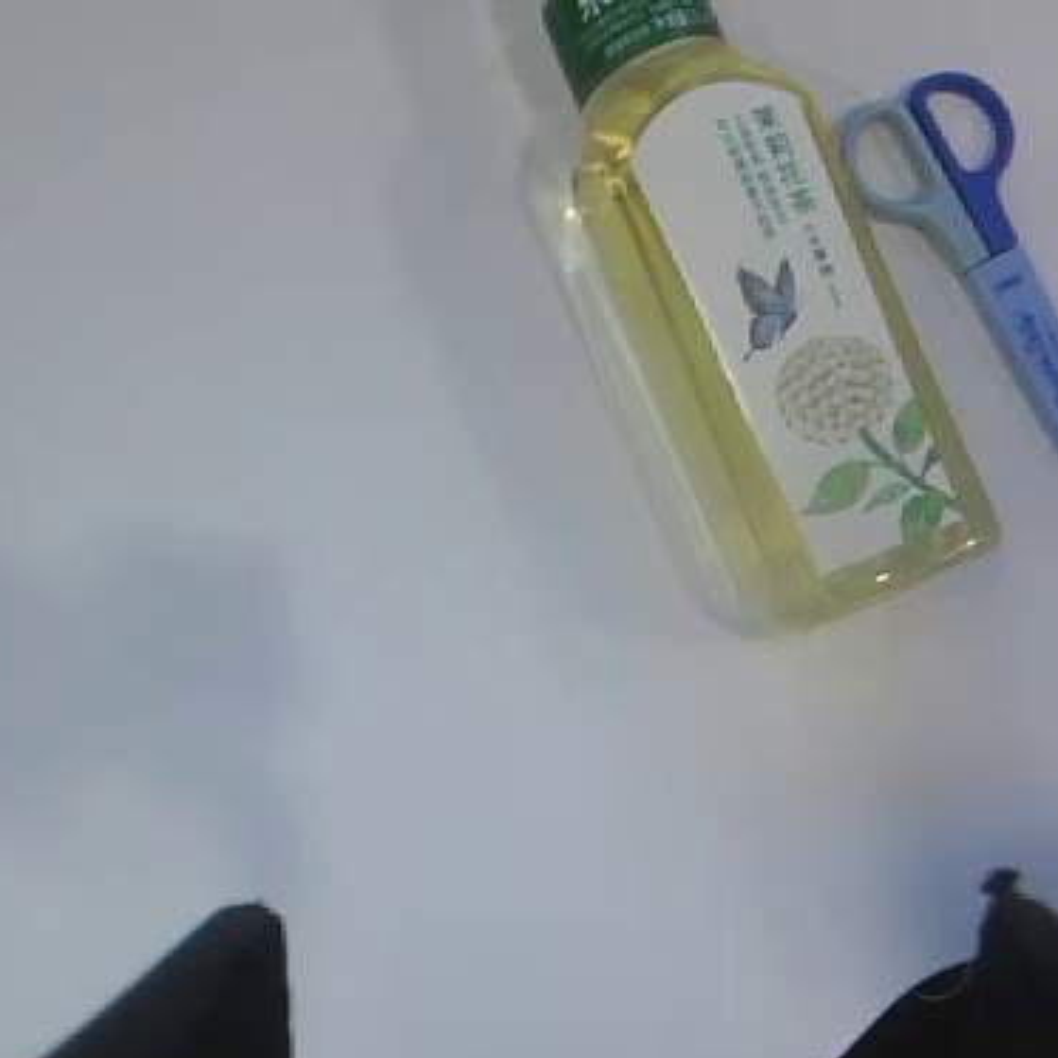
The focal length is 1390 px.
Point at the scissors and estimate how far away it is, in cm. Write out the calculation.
Location: (960, 211)
Edge pixels: (907, 85), (1046, 433)
Apparent size = sqrt((1046 - 907)^2 + (433 - 85)^2) = 375 px
Actual size: about 10.6 cm
Distance = focal length * actual size / apparent size = 1390 * 10.6 / 375 = 39.3 cm
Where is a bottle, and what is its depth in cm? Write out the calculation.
Location: (804, 412)
Edge pixels: (628, 337), (869, 235)
Apparent size = sqrt((869 - 628)^2 + (337 - 235)^2) = 262 px
Actual size: about 6.3 cm
Distance = focal length * actual size / apparent size = 1390 * 6.3 / 262 = 33.4 cm
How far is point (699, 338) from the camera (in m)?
0.331
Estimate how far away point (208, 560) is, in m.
0.371
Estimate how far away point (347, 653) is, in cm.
37.2
